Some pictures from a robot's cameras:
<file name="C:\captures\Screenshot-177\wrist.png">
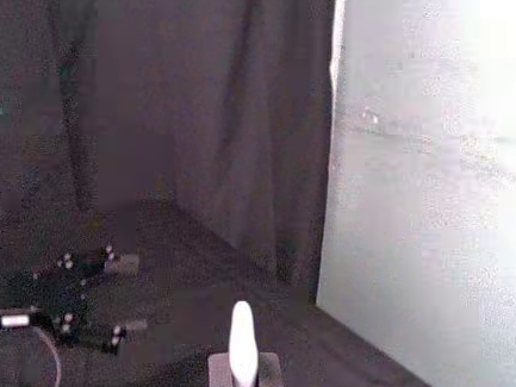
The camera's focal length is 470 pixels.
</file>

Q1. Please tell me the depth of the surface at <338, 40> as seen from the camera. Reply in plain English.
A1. I'd say 0.864 metres.

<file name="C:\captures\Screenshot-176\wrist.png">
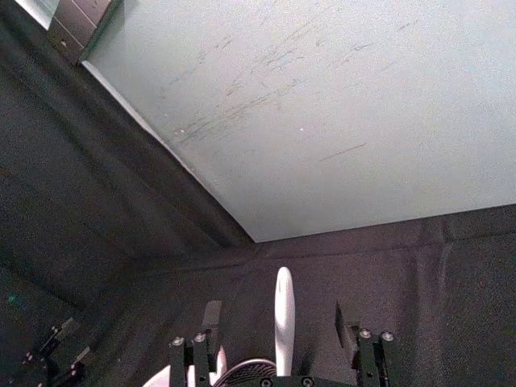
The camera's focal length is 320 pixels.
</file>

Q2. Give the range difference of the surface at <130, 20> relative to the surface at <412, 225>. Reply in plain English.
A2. 0.322 metres more distance.

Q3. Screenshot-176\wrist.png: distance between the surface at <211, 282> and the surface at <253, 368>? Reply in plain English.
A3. Close to 0.321 metres.

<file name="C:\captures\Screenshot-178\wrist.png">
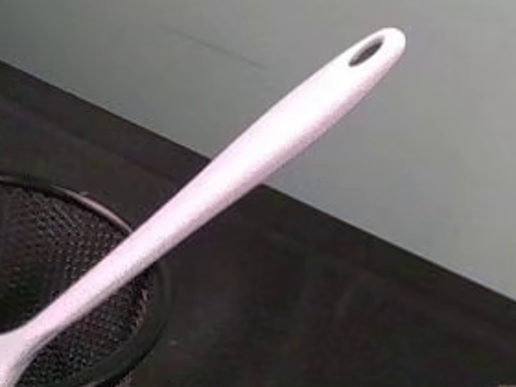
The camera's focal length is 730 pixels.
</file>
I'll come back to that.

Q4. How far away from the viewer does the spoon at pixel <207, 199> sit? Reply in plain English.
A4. Maybe 0.190 metres.

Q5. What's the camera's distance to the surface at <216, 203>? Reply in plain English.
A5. Looks like 0.191 metres.

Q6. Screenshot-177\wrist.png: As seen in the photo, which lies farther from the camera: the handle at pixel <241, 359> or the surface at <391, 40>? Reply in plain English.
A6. That would be the surface at <391, 40>.

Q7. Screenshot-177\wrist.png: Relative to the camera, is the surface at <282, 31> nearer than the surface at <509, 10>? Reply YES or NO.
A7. NO

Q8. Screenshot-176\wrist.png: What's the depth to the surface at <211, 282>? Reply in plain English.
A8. Maybe 0.552 metres.

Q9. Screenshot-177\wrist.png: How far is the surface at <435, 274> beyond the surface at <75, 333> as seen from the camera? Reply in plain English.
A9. About 0.430 metres further away.

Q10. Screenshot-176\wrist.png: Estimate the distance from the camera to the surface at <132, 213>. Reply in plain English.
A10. Maybe 0.928 metres.

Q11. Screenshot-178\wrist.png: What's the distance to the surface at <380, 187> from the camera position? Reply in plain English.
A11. About 0.758 metres from the camera.

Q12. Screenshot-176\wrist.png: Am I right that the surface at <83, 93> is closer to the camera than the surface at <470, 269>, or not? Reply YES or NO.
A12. NO

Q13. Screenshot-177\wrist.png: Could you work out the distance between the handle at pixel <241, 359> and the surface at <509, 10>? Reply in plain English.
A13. That's roughly 0.669 metres.

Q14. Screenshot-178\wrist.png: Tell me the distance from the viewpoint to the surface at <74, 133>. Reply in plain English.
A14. About 0.443 metres from the camera.

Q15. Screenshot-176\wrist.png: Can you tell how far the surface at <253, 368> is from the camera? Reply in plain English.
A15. 0.241 metres from the camera.

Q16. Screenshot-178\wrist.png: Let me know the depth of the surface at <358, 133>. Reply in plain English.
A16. Estimated at 0.740 metres.

